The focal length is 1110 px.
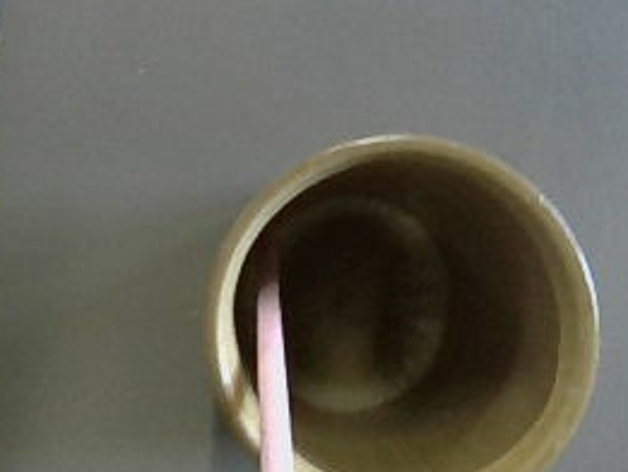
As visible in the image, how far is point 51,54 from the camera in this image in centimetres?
36.0

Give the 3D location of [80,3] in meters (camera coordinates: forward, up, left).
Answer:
(0.360, 0.076, 0.077)

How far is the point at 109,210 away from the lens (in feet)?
1.186

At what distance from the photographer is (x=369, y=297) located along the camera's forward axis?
346mm

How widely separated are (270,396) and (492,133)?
0.158 m

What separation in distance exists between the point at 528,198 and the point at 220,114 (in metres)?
0.132

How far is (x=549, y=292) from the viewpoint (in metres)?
0.266

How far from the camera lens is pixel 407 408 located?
1.069ft

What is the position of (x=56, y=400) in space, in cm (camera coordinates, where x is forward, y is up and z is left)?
(36.1, -5.5, 8.5)

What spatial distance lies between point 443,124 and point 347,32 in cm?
4.3

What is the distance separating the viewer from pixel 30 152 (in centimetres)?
36.0

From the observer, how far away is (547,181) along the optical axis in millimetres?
372

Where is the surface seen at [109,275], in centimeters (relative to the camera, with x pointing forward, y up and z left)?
(36.2, -1.3, 6.7)

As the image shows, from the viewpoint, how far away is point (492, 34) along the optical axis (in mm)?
370

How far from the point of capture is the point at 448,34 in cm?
36.9
